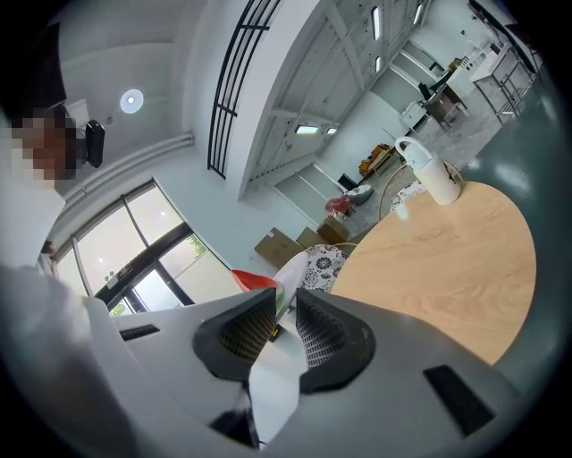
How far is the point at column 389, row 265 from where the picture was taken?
That's 31.7 cm.
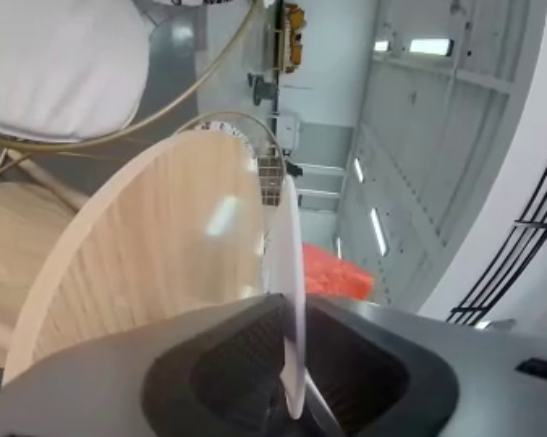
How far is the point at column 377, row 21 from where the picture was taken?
That's 401.9 cm.
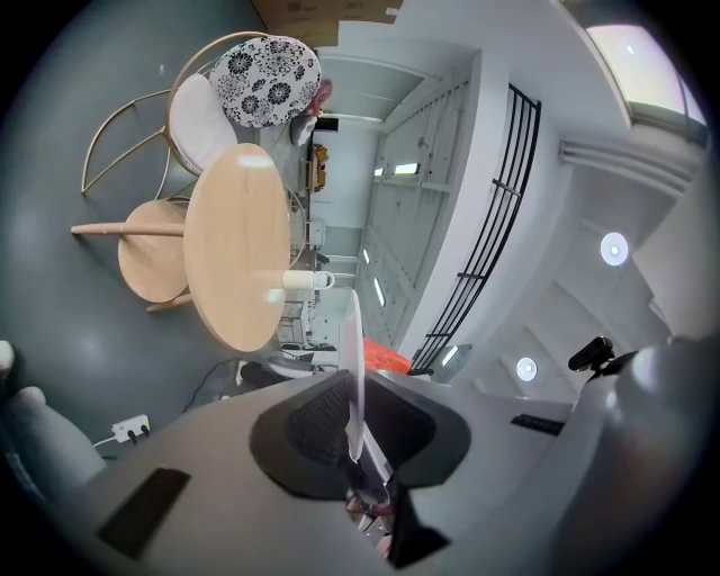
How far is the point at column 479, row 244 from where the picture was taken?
That's 229.0 cm.
